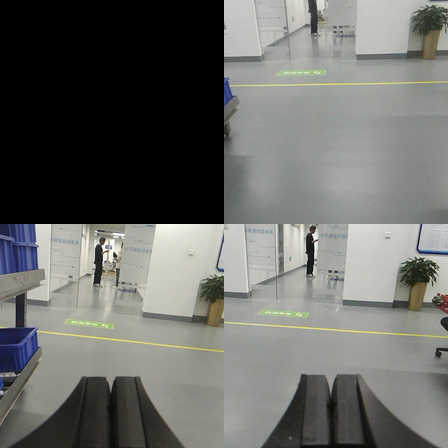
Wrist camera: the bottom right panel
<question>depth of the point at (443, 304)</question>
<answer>1.47 m</answer>
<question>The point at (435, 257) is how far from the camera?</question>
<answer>4.12 m</answer>
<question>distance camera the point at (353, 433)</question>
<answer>0.07 m</answer>
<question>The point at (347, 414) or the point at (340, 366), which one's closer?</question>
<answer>the point at (347, 414)</answer>
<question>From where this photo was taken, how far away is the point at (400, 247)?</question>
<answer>3.89 m</answer>
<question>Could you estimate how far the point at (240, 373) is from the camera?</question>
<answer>1.87 m</answer>
